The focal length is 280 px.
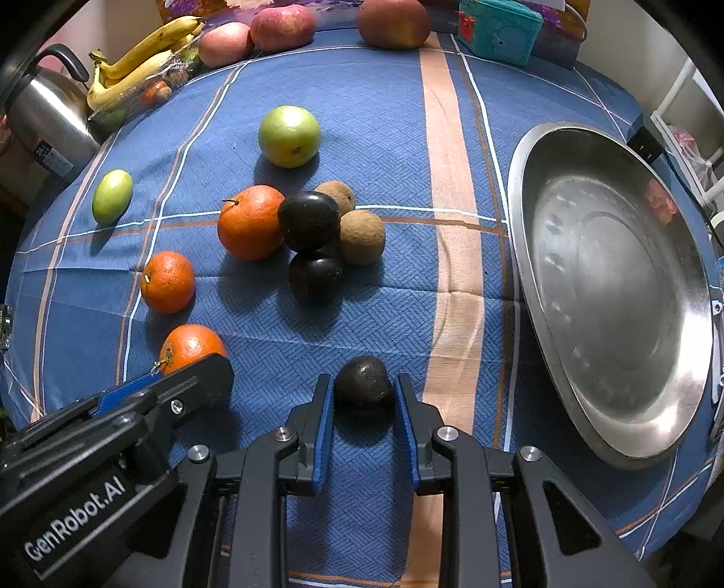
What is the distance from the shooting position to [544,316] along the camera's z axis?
9.4cm

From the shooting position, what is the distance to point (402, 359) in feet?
0.417

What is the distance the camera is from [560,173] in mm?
138

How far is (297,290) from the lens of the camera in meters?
0.127

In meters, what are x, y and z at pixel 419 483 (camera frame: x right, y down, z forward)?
(0.016, 0.046, 0.063)

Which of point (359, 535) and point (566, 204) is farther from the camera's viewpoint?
point (566, 204)

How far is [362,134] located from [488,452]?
0.184 m

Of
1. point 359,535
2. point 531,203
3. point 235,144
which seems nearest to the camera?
point 359,535

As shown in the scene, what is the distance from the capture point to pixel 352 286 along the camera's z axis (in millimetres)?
137

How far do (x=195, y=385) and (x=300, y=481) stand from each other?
0.181 feet

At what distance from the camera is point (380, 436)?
121 millimetres

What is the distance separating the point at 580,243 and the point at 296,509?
0.229 m

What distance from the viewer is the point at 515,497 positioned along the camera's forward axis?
2.15 inches

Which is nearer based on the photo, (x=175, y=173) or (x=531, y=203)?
(x=531, y=203)

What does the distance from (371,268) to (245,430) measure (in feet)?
0.348

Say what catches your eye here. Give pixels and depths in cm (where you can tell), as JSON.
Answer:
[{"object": "whole steel basin", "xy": [610, 289]}, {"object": "dark round fruit", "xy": [364, 390], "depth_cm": 10.8}, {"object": "kettle", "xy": [45, 113]}]

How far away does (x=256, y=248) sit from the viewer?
0.411ft

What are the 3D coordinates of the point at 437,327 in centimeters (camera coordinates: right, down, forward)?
(3.7, 0.8, 12.9)
